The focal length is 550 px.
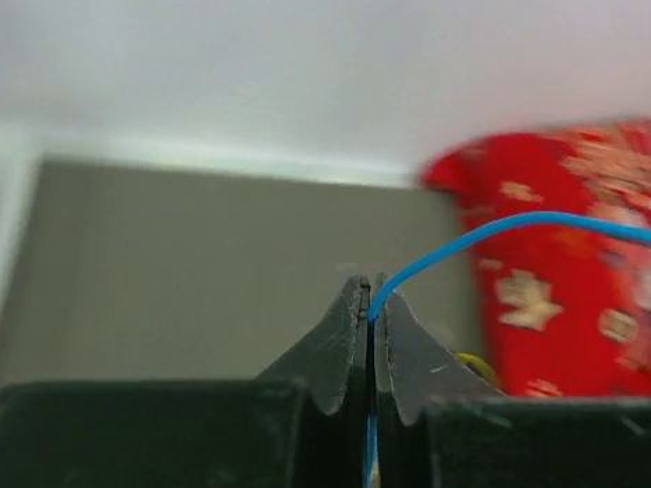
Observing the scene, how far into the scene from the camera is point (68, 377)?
0.499 m

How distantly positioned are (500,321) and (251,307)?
27.7 cm

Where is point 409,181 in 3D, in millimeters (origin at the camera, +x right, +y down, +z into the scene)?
(114, -85, 725)

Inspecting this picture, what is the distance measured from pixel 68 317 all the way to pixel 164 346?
91 millimetres

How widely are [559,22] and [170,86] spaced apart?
415 millimetres

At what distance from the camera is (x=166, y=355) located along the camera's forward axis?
53.3 cm

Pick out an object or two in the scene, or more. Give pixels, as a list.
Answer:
- thin blue cable (584,221)

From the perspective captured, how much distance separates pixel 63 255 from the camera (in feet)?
1.813

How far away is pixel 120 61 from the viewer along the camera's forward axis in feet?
1.790

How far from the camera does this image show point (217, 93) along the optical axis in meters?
0.594

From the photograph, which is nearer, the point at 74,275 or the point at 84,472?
the point at 84,472

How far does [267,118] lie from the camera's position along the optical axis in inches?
24.94

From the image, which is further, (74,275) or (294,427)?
(74,275)

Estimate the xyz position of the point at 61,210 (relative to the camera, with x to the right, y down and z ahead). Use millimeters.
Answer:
(-269, -35, 575)

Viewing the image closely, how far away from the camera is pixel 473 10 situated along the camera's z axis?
1.698 feet

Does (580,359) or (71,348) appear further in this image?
(580,359)

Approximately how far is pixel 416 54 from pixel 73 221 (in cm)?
39.6

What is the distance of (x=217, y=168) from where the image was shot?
651 millimetres
